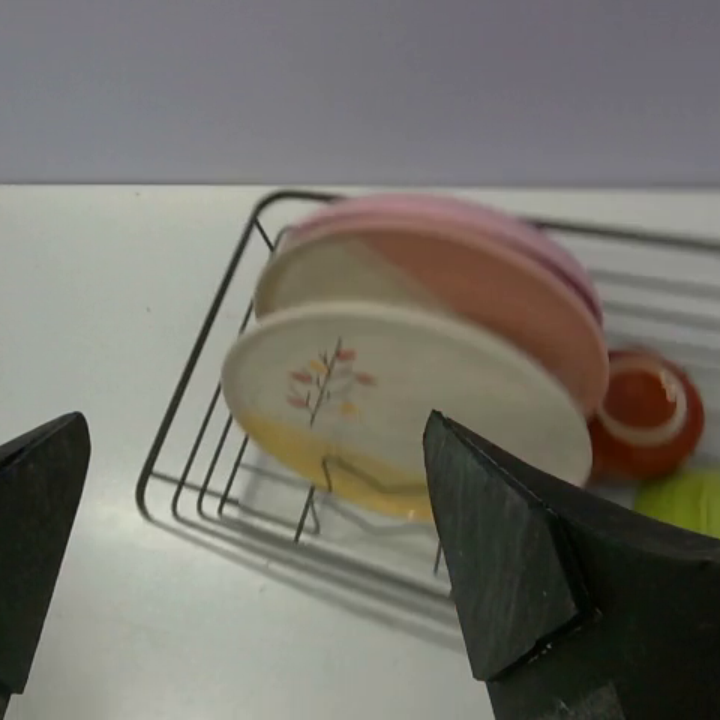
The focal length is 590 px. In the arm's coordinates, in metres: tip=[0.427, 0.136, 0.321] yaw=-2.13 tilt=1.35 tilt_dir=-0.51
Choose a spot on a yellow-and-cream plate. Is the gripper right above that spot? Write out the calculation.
Yellow-and-cream plate: pixel (399, 398)
Spot straight below the gripper: (375, 572)
Error right in the picture ≈ 0.033 m
Error up in the picture ≈ 0.072 m
Picture right, in the arm's axes = (cos(yaw), sin(yaw)) = (cos(-2.13), sin(-2.13)) = (-0.531, -0.848)
Picture up, in the arm's axes = (-sin(yaw), cos(yaw)) = (0.848, -0.531)
Move = error right * picture right + error up * picture up = 0.033 * (-0.531, -0.848) + 0.072 * (0.848, -0.531) = (0.044, -0.066) m
Target = tip + move = (0.427, 0.136) + (0.044, -0.066) = (0.471, 0.070) m
Distance to move = sqrt(0.044^2 + (-0.066)^2) = 0.079 m
Lined up (within 0.02 m)? 0.079 >= 0.02, so no
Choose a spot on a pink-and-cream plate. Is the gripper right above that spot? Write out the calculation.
Pink-and-cream plate: pixel (459, 278)
Spot straight below the gripper: (375, 572)
Error right in the picture ≈ 0.067 m
Error up in the picture ≈ 0.104 m
Picture right, in the arm's axes = (cos(yaw), sin(yaw)) = (cos(-2.13), sin(-2.13)) = (-0.531, -0.848)
Picture up, in the arm's axes = (-sin(yaw), cos(yaw)) = (0.848, -0.531)
Move = error right * picture right + error up * picture up = 0.067 * (-0.531, -0.848) + 0.104 * (0.848, -0.531) = (0.053, -0.112) m
Target = tip + move = (0.427, 0.136) + (0.053, -0.112) = (0.480, 0.024) m
Distance to move = sqrt(0.053^2 + (-0.112)^2) = 0.124 m
Lined up (within 0.02 m)? 0.124 >= 0.02, so no
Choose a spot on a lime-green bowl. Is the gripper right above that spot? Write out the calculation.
Lime-green bowl: pixel (701, 504)
Spot straight below the gripper: (375, 572)
Error right in the picture ≈ 0.195 m
Error up in the picture ≈ 0.025 m
Picture right, in the arm's axes = (cos(yaw), sin(yaw)) = (cos(-2.13), sin(-2.13)) = (-0.531, -0.848)
Picture up, in the arm's axes = (-sin(yaw), cos(yaw)) = (0.848, -0.531)
Move = error right * picture right + error up * picture up = 0.195 * (-0.531, -0.848) + 0.025 * (0.848, -0.531) = (-0.082, -0.179) m
Target = tip + move = (0.427, 0.136) + (-0.082, -0.179) = (0.345, -0.043) m
Distance to move = sqrt((-0.082)^2 + (-0.179)^2) = 0.197 m
Lined up (within 0.02 m)? 0.197 >= 0.02, so no
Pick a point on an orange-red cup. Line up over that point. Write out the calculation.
Orange-red cup: pixel (641, 413)
Spot straight below the gripper: (375, 572)
Error right in the picture ≈ 0.173 m
Error up in the picture ≈ 0.079 m
Picture right, in the arm's axes = (cos(yaw), sin(yaw)) = (cos(-2.13), sin(-2.13)) = (-0.531, -0.848)
Picture up, in the arm's axes = (-sin(yaw), cos(yaw)) = (0.848, -0.531)
Move = error right * picture right + error up * picture up = 0.173 * (-0.531, -0.848) + 0.079 * (0.848, -0.531) = (-0.025, -0.189) m
Target = tip + move = (0.427, 0.136) + (-0.025, -0.189) = (0.402, -0.053) m
Distance to move = sqrt((-0.025)^2 + (-0.189)^2) = 0.191 m
Lined up already (within 0.02 m)? 0.191 >= 0.02, so no
